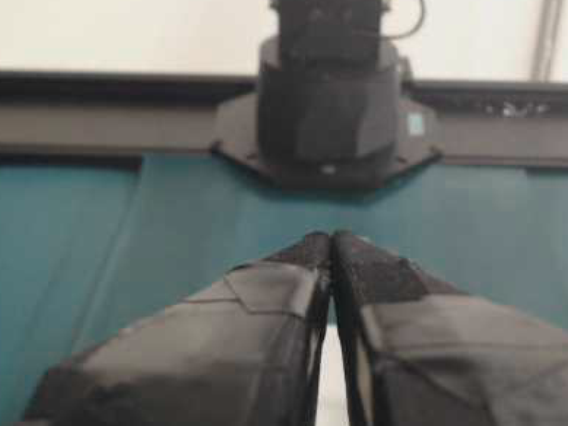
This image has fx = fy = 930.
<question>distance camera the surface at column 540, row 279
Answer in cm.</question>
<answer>63.3</answer>
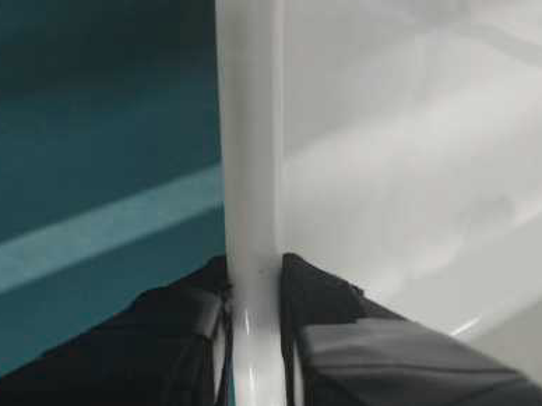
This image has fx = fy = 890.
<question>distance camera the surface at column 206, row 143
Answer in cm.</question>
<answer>21.2</answer>
